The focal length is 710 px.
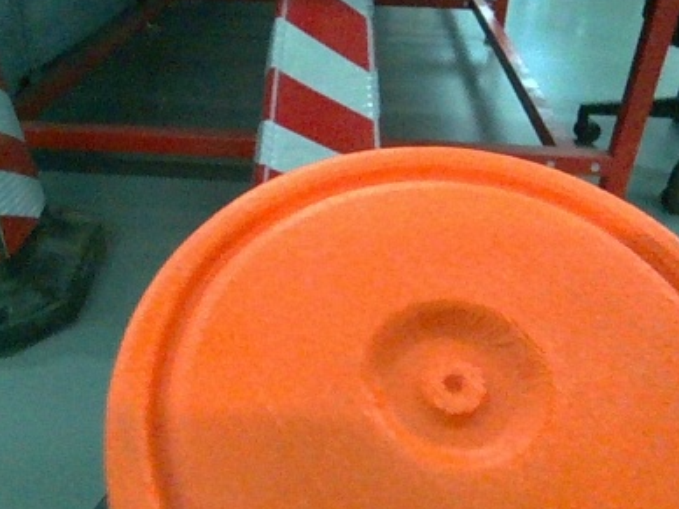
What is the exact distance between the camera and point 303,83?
0.921 metres

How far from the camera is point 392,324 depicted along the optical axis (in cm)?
6.8

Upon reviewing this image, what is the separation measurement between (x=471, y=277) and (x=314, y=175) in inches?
0.71

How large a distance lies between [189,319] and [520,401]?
0.033m

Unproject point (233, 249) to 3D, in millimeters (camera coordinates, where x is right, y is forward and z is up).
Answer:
(-10, 68, 1)

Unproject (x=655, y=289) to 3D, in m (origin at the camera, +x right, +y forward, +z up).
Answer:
(0.029, 0.067, -0.003)

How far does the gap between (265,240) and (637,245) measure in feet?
0.116

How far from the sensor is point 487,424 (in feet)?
0.223

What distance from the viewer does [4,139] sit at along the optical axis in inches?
39.28

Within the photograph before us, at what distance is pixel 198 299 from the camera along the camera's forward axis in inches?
2.66

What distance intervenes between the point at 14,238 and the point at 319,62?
0.509m

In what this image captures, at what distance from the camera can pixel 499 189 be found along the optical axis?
0.225ft

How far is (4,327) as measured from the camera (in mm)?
951

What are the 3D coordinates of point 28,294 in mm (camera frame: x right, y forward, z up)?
(-446, 1000, -58)

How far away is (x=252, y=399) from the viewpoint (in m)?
0.068

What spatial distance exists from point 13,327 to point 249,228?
0.996 metres

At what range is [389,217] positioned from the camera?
0.223 feet
